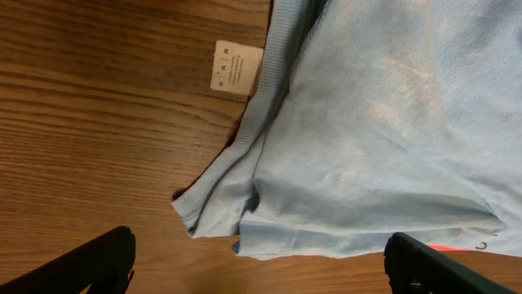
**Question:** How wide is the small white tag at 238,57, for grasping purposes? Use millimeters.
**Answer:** I'd estimate 23 mm.

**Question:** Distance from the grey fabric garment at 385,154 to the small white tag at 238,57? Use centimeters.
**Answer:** The distance is about 12.0 cm.

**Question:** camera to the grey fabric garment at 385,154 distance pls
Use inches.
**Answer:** Looks like 7.2 in.

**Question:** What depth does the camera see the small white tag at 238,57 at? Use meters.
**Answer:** Somewhere near 0.137 m.

